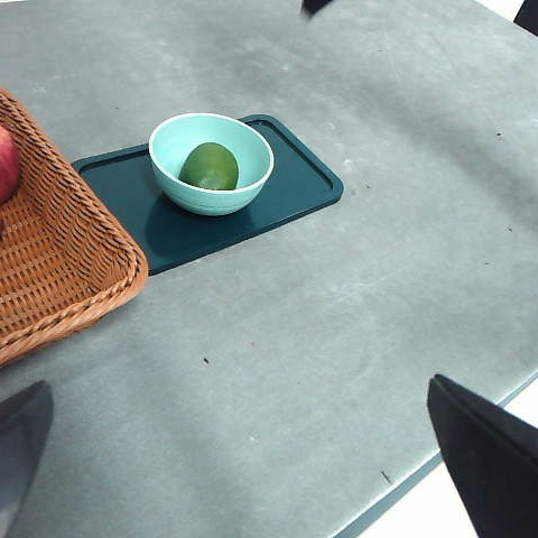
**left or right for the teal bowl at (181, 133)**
left

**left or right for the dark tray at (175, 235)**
left

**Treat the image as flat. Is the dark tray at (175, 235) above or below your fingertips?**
above

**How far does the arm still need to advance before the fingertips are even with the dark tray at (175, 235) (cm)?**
36.2cm

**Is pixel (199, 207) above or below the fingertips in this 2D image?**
above

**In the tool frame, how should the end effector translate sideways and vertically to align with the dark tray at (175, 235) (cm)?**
6.5cm left, 6.9cm down

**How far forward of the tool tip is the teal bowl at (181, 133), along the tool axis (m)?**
0.430m

